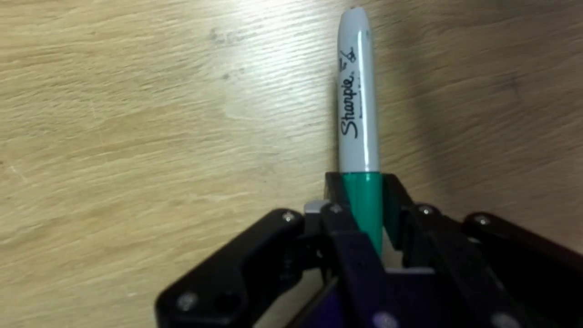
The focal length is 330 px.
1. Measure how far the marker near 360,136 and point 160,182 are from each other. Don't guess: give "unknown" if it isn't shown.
14.4 cm
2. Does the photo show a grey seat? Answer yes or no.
No
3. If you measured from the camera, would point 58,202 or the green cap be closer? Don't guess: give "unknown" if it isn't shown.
The green cap
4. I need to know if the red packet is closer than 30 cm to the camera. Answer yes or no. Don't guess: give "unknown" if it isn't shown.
unknown
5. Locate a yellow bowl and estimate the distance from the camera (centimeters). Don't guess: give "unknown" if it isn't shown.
unknown
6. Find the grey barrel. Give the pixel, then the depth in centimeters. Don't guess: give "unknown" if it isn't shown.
357,90, 17.1 cm
